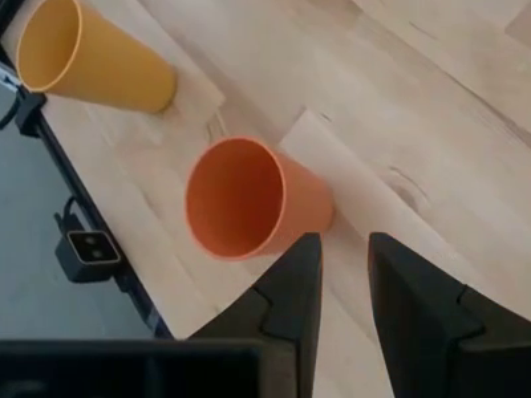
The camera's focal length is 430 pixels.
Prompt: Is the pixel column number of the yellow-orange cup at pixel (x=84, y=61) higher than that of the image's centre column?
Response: no

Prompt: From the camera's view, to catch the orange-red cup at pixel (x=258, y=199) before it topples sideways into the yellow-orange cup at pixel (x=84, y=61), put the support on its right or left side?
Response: left

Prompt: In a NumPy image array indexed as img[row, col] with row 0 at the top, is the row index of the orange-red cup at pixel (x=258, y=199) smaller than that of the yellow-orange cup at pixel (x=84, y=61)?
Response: no

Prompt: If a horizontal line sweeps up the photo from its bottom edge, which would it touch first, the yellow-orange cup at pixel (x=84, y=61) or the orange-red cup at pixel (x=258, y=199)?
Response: the orange-red cup

